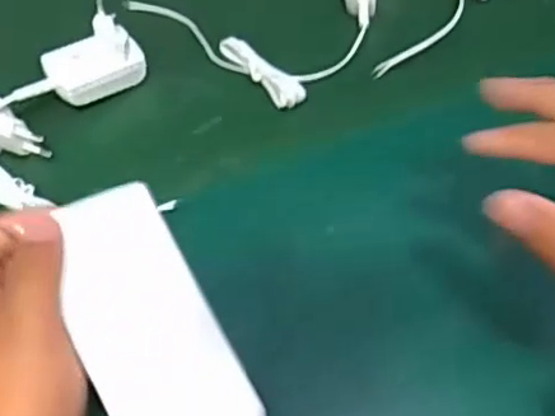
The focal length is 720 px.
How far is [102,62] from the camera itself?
53.2cm

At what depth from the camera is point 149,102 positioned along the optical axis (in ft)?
1.833

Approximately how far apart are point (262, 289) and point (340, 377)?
71mm

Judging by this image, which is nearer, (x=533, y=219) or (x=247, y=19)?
(x=533, y=219)

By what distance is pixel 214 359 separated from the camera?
0.384 m

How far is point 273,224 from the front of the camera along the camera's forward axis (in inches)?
18.60

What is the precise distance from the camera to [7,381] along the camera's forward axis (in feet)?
1.117

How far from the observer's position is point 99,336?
371 mm

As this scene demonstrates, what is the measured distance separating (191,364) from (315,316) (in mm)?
88

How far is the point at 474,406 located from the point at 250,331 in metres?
0.137

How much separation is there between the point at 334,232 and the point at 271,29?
1.209ft

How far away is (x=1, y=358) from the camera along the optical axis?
343 millimetres

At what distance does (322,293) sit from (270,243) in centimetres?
4.8

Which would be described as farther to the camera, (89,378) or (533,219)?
(89,378)

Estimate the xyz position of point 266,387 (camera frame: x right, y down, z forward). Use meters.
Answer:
(-0.003, 0.101, 0.431)

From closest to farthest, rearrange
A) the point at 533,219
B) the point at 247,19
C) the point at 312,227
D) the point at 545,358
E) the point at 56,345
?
the point at 533,219
the point at 56,345
the point at 545,358
the point at 312,227
the point at 247,19

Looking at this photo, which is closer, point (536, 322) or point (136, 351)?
point (136, 351)

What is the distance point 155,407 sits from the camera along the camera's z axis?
36.3 cm

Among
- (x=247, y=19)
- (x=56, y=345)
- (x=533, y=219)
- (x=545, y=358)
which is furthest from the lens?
(x=247, y=19)

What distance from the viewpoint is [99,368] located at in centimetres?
36.4

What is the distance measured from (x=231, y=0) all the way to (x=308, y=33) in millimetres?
86

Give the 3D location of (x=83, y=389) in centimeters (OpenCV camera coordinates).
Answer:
(-8.2, 8.0, 35.7)

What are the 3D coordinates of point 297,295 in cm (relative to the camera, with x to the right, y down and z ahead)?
(1.4, 5.2, 44.6)
